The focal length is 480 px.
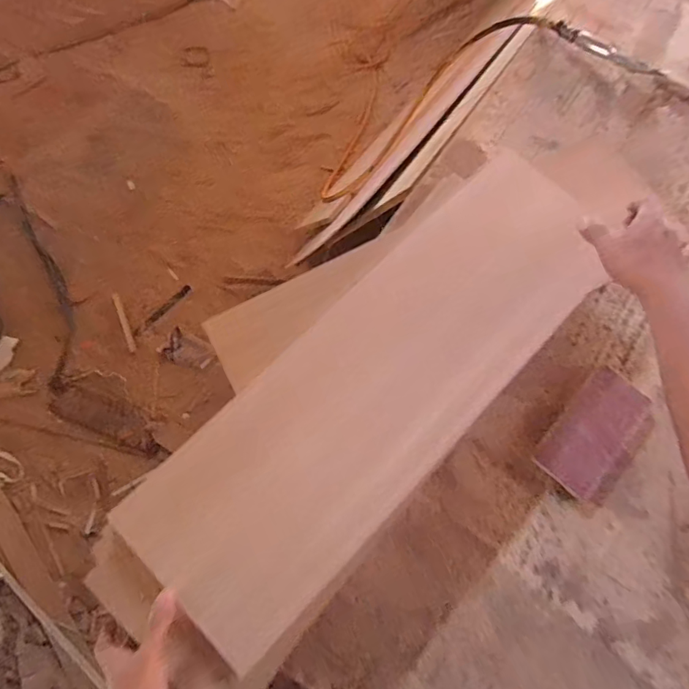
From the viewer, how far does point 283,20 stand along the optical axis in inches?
79.93

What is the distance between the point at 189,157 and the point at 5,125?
0.791 metres

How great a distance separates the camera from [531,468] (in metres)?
0.689

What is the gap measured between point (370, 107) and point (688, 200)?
47.33 inches

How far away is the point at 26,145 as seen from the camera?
1.791m

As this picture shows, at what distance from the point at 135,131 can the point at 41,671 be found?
1.754m

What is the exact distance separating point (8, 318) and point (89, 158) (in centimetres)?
64.1

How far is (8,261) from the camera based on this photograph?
5.087ft

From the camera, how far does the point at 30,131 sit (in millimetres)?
1821

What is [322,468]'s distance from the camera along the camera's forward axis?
1.912 ft

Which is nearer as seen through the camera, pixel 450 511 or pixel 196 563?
pixel 196 563

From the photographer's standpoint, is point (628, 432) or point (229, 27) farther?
point (229, 27)

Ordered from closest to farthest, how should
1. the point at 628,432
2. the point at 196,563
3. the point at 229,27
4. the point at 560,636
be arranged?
the point at 196,563 < the point at 560,636 < the point at 628,432 < the point at 229,27

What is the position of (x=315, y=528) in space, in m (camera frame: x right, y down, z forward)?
(-0.036, 0.222, 0.566)

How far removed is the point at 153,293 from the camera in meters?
1.589

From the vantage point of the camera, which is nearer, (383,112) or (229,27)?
(383,112)

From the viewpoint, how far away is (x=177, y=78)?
184.5 centimetres

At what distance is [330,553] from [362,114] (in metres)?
1.645

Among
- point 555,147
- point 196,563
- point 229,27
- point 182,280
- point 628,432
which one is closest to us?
point 196,563

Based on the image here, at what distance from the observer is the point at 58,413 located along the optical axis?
1422mm

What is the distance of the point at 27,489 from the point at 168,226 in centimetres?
95.8

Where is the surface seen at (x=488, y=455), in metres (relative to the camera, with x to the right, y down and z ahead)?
(0.203, 0.160, 0.690)

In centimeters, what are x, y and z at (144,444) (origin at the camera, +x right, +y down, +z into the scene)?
(-61.6, 30.9, 141.7)
